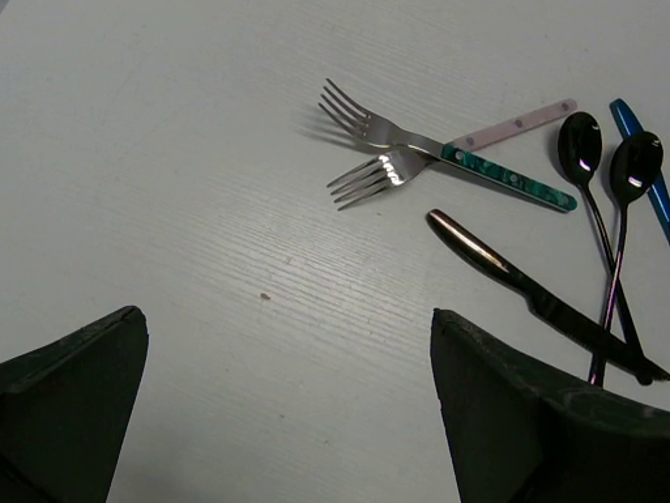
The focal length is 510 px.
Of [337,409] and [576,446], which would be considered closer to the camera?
[576,446]

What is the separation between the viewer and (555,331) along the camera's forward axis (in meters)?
0.382

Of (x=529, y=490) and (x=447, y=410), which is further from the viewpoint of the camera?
(x=447, y=410)

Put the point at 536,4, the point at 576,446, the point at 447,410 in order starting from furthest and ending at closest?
the point at 536,4 > the point at 447,410 > the point at 576,446

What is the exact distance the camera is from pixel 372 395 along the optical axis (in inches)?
13.64

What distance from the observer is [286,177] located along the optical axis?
14.40 inches

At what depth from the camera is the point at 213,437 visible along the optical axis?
321 mm

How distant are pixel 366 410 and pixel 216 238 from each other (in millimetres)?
154

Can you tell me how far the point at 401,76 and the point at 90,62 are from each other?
229 millimetres

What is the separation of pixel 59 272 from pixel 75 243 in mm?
21

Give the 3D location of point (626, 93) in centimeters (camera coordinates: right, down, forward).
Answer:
(24.0, -13.1, 43.7)

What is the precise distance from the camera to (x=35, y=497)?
8.6 cm

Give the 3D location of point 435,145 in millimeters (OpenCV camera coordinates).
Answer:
(72, -76, 378)

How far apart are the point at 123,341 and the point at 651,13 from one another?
0.519m

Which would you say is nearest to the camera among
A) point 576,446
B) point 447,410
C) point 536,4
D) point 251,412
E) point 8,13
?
point 576,446

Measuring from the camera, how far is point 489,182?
0.396 metres

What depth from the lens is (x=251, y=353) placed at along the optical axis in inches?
13.24

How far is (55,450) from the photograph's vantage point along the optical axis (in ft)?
0.307

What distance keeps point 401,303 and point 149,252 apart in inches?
6.94

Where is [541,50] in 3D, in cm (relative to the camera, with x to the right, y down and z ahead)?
(16.8, -16.4, 43.0)

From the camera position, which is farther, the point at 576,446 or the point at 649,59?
the point at 649,59

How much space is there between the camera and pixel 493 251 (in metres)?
0.380

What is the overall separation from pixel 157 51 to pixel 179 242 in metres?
0.143
